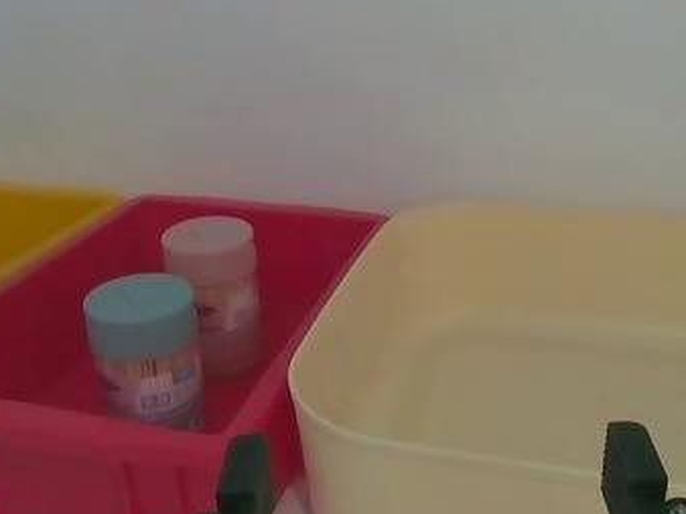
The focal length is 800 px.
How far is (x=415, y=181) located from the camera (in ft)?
1.760

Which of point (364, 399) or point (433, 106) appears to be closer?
point (364, 399)

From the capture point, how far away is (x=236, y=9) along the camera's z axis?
1.734 ft

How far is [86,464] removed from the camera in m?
0.320

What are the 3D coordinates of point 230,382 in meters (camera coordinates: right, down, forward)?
(-0.060, 0.069, 0.439)

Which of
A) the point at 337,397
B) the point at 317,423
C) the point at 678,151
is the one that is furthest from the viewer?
the point at 678,151

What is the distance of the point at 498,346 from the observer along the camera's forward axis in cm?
47.5

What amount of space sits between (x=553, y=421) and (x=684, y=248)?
0.137 m

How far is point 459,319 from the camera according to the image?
1.633 ft

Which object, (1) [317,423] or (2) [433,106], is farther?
(2) [433,106]

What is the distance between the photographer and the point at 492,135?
50.5 cm

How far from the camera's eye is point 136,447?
302mm

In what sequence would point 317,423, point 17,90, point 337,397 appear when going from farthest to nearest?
point 17,90, point 337,397, point 317,423

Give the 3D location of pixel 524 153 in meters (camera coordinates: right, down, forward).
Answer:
(0.116, -0.066, 0.503)

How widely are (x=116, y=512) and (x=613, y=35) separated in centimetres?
36.4

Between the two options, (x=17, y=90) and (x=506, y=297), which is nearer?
(x=506, y=297)

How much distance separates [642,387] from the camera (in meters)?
0.435

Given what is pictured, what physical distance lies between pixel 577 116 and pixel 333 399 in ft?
0.776

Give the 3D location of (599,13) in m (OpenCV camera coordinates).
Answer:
(0.149, -0.141, 0.452)

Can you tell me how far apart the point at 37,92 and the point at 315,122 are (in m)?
0.219

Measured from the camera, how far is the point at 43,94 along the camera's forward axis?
607 mm

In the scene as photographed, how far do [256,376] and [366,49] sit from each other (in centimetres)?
21.8

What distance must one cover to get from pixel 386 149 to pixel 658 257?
188 mm
